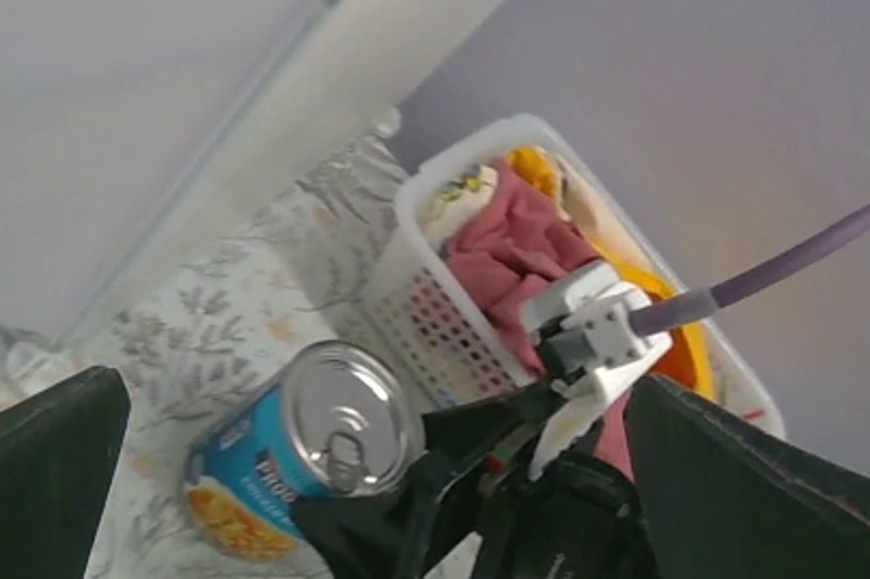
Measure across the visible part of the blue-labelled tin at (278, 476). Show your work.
Actual size ~ 12.9 cm
Opposite edges: (209, 536), (394, 378)
Size in the image = sqrt((394 - 209)**2 + (536 - 378)**2) = 243 px
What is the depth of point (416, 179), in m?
0.55
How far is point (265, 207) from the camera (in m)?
0.61
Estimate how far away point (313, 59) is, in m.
0.29
